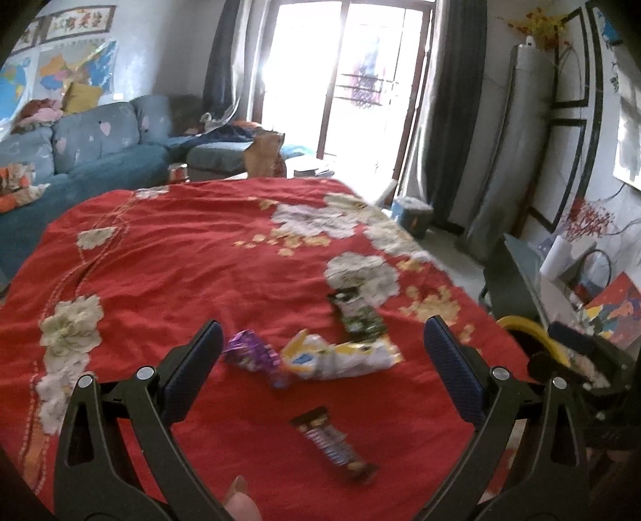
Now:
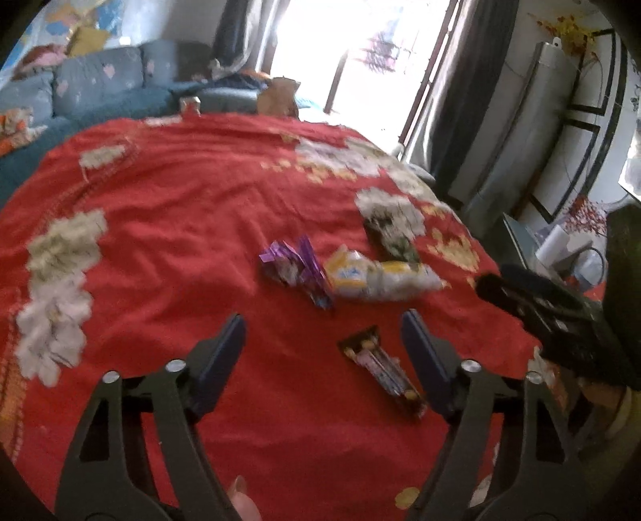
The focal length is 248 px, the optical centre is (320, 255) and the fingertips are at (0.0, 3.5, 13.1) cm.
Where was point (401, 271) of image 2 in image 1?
[352, 352]
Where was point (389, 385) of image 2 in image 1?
[335, 458]
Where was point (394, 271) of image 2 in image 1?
[346, 352]
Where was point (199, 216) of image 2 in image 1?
[177, 304]
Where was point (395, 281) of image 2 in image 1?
[347, 361]
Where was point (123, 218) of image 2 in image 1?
[115, 306]
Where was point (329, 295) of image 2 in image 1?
[286, 378]
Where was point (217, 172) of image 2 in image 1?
[194, 255]
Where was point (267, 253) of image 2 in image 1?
[233, 341]
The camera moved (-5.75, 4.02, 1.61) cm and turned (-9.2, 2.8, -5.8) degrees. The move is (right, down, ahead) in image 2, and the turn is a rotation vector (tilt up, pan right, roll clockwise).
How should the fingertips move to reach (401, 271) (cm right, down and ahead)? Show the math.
Match in image 1: (352, 352)
Lens distortion: small
Without the rotation = (352, 352) rotated by (9.2, -2.8, 5.8) degrees = (331, 310)
Shift in x = 331 - 401 = -70 px
Pixels from centre = 331 - 320 = 11 px
Depth = (focal length · move right - pixels from centre · move ahead) / shift = (248 · (-5.75) - 11 · 1.61) / (-70) = (-1426 - 17.71) / (-70) = -1443.71 / (-70) = 20.6 cm
Right of the camera ≈ 7.0 cm
Down from the camera ≈ 1.4 cm
Offset = (right, down, depth) - fingertips = (7.0, 1.4, 20.6) - (0.0, 3.5, 13.1) = (7.0, -2.1, 7.5) cm
Would the fingertips close on that exact spot? no
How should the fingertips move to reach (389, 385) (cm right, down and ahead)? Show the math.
Match in image 1: (335, 458)
Lens distortion: too large to triangulate
Depth ≈ 14.7 cm
Right of the camera ≈ 4.7 cm
Down from the camera ≈ 8.8 cm
Offset = (right, down, depth) - fingertips = (4.7, 8.8, 14.7) - (0.0, 3.5, 13.1) = (4.7, 5.3, 1.6) cm
Would the fingertips close on that exact spot? no
